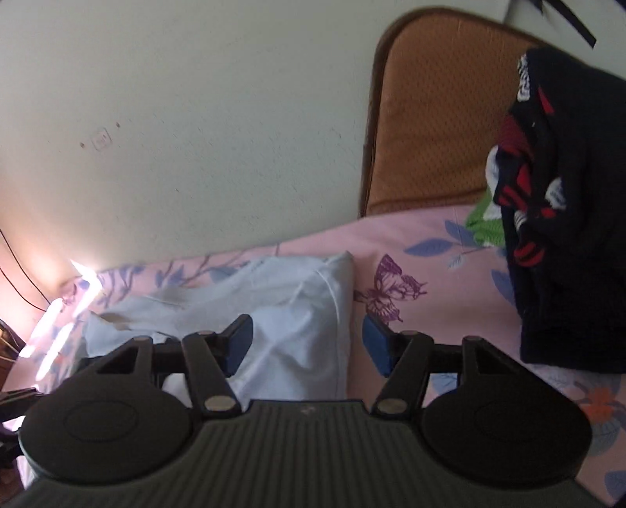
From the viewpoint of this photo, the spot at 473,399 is 0.054 m away.
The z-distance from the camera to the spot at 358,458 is 0.042 m.
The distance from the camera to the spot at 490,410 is 0.048 m.
